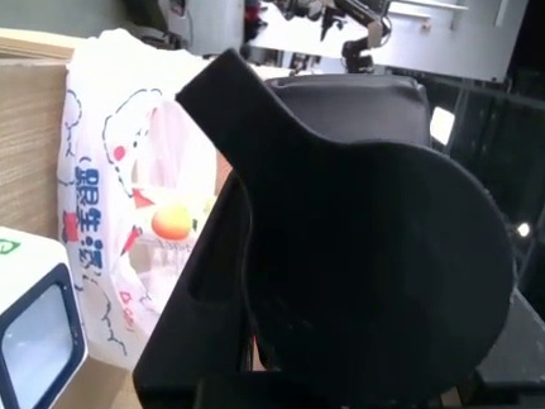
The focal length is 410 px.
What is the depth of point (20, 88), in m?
0.303
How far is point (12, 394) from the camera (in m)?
0.246
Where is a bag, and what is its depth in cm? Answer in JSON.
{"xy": [129, 151], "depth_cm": 35.6}
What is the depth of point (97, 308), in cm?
38.7
